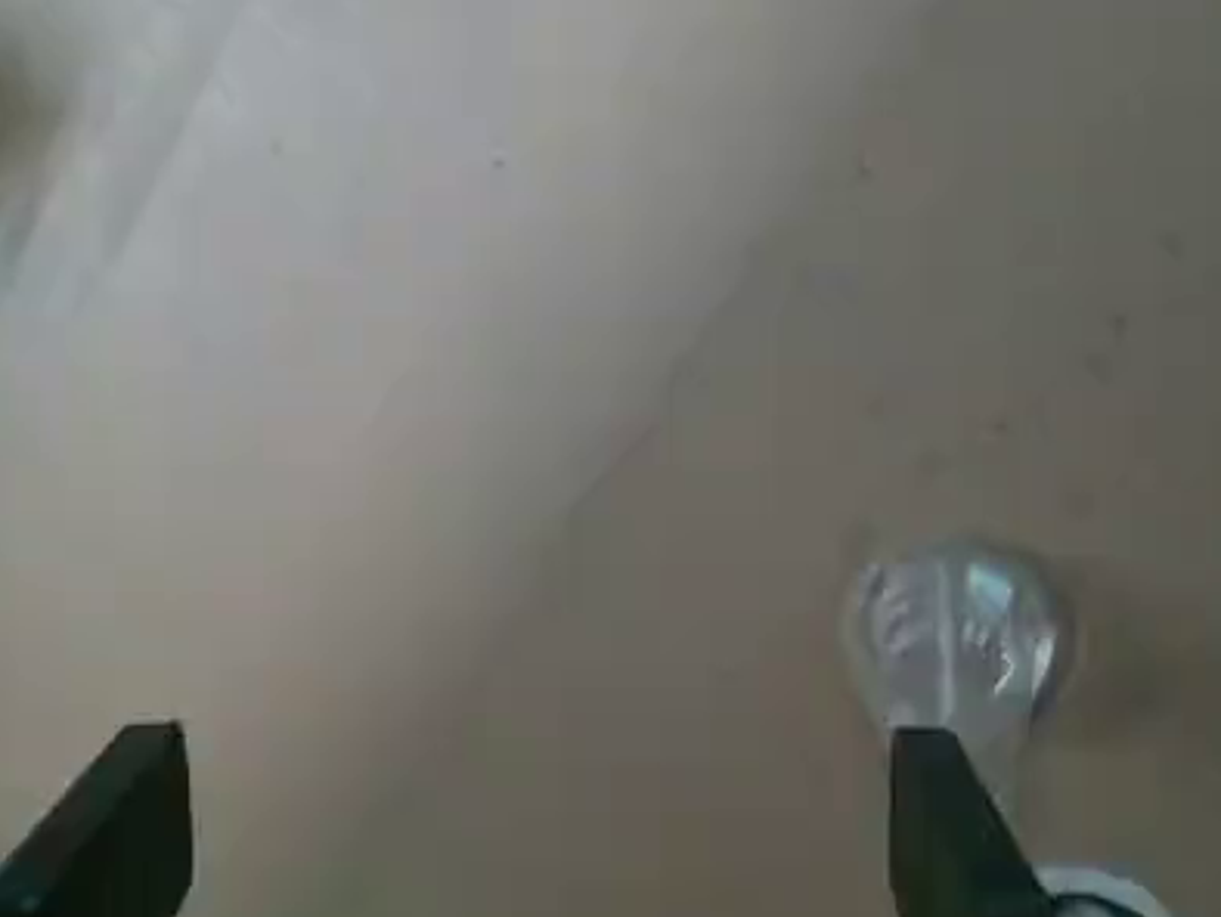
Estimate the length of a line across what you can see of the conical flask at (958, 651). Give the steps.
Real span ≈ 9.2 cm
Opposite edges: (848, 599), (1049, 695)
Span in pixels = sqrt((1049 - 848)^2 + (695 - 599)^2) = 223 px
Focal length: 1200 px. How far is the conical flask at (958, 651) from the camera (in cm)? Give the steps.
Depth = focal length * real span / span in pixels = 1200 * 9.2 / 223 = 49.5 cm
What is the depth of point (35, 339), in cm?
60.5
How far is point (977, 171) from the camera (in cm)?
47.7
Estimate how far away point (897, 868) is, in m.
0.136
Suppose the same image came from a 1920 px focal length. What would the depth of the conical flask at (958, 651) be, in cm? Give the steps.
Depth = focal length * real span / span in pixels = 1920 * 9.2 / 223 = 79.2 cm
